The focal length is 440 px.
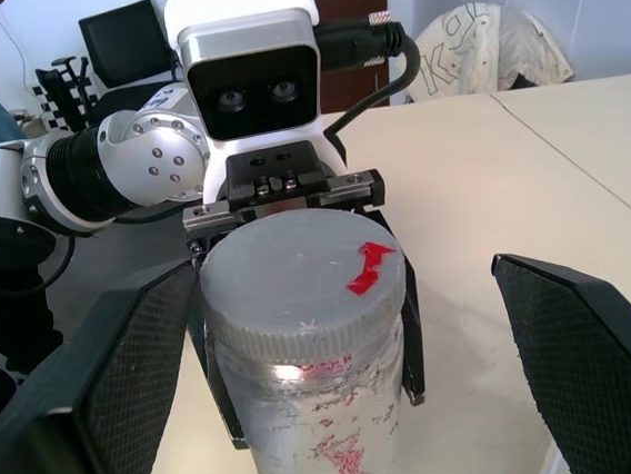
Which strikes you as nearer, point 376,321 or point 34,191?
point 376,321

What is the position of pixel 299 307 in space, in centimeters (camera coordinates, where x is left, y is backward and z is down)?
(0.3, -8.8, 1.4)

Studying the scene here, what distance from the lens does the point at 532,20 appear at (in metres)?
1.10

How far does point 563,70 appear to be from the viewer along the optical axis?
102.0 centimetres

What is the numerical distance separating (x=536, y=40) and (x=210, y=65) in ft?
3.92

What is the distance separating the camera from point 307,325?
0.274ft

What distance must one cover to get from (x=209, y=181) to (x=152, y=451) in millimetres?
126

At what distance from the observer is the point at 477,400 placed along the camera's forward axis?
0.833 ft

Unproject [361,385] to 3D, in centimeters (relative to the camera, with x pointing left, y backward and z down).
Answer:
(-1.0, -9.5, 3.2)

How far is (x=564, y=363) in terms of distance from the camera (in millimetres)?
75

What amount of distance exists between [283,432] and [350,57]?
0.388ft

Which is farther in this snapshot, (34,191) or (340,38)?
(34,191)

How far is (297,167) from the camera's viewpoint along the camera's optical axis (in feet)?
0.53

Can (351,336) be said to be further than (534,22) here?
No

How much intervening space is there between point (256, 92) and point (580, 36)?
43.02 inches

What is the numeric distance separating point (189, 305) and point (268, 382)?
0.079ft

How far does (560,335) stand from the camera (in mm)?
77

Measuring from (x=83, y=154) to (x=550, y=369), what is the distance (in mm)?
253

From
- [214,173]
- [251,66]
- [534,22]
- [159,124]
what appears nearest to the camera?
[251,66]

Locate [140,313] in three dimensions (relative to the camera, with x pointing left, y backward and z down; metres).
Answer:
(0.028, -0.070, 0.012)

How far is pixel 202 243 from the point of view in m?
0.15

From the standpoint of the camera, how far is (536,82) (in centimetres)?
106.2

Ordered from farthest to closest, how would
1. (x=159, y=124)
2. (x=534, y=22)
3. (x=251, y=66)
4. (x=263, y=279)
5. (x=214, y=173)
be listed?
1. (x=534, y=22)
2. (x=159, y=124)
3. (x=214, y=173)
4. (x=251, y=66)
5. (x=263, y=279)
